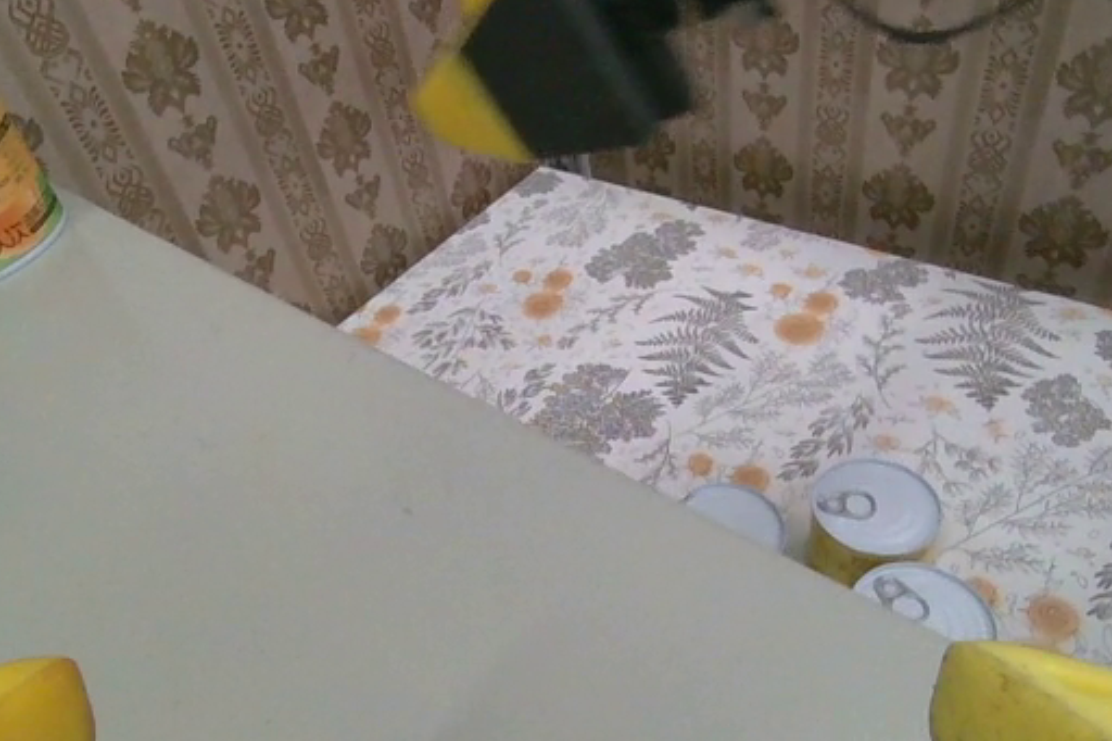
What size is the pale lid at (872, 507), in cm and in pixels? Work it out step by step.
Physical size ≈ 7.3 cm
Edge pixels: (813, 507), (939, 507)
Size in pixels = 939 − 813 = 126 px
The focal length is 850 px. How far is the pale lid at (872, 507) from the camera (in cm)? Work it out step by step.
Distance from the camera = focal length × physical size ÷ size in pixels = 850 × 7.3 ÷ 126 = 49.2 cm
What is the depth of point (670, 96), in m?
0.216
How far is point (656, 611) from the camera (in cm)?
17.3
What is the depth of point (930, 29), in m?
0.694
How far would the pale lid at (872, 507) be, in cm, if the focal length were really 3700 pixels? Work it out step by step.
Distance from the camera = focal length × physical size ÷ size in pixels = 3700 × 7.3 ÷ 126 = 214.4 cm
